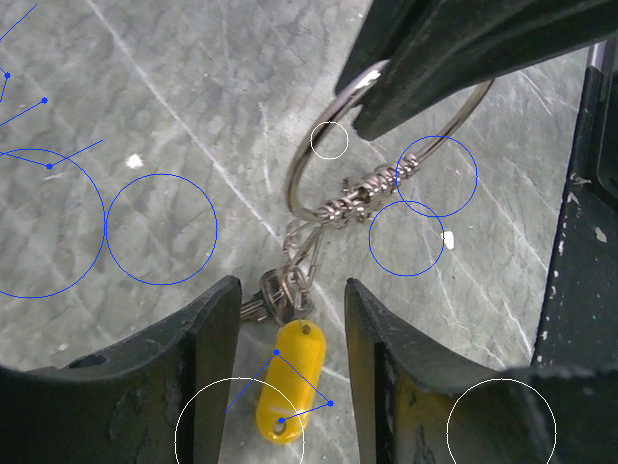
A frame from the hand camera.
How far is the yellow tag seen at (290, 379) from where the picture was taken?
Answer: About 6.1 inches.
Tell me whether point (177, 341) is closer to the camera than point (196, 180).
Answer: Yes.
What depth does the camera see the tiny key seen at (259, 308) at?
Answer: About 6.8 inches.
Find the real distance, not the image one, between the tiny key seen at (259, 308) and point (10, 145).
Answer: About 4.5 inches.
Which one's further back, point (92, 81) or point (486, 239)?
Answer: Point (486, 239).
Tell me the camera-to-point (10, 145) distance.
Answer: About 6.1 inches.
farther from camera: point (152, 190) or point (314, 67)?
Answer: Point (314, 67).
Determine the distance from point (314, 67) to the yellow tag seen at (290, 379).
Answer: About 6.2 inches.
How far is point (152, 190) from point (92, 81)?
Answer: About 2.1 inches.
